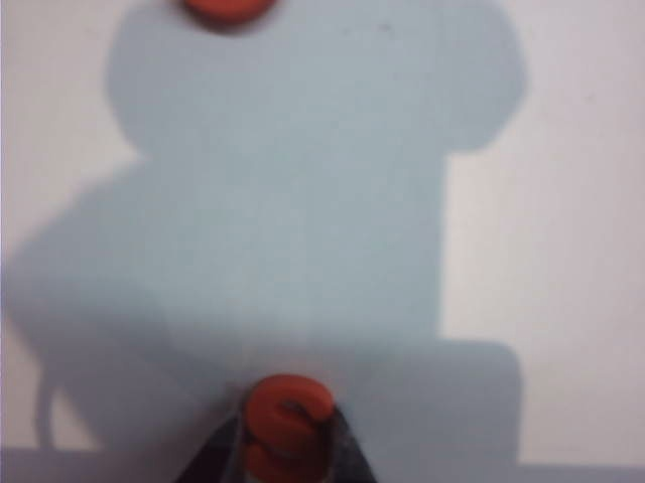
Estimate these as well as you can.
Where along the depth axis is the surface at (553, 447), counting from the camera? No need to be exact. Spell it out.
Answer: ten centimetres
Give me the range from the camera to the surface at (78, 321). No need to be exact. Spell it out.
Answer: ten centimetres
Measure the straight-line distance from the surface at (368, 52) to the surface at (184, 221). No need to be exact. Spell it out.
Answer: five centimetres
